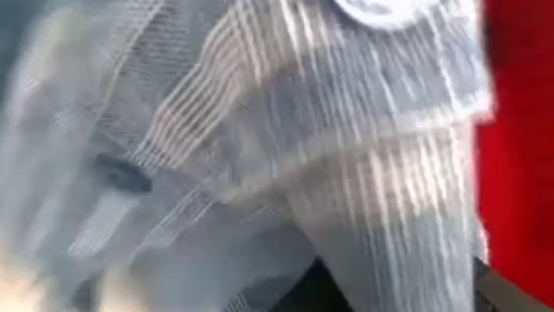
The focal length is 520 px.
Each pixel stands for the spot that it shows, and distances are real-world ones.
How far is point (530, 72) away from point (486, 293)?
66.0cm

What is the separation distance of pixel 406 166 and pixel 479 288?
0.062ft

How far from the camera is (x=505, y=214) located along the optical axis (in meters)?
0.673

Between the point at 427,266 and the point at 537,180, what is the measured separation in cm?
66.9

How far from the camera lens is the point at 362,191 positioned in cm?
6.7

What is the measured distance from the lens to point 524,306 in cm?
6.2

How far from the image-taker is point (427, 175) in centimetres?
6.5

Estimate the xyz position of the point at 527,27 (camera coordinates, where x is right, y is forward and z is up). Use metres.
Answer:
(0.323, 0.629, 0.165)

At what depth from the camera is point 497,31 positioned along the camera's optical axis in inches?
26.23

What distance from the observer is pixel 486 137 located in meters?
0.682

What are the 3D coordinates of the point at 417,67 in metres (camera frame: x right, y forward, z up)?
(0.018, 0.066, 0.012)

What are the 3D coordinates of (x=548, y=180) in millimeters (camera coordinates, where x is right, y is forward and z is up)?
(352, 637, -32)

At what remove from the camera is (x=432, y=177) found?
0.065 metres

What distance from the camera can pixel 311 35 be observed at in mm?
68

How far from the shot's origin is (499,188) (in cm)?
67.7
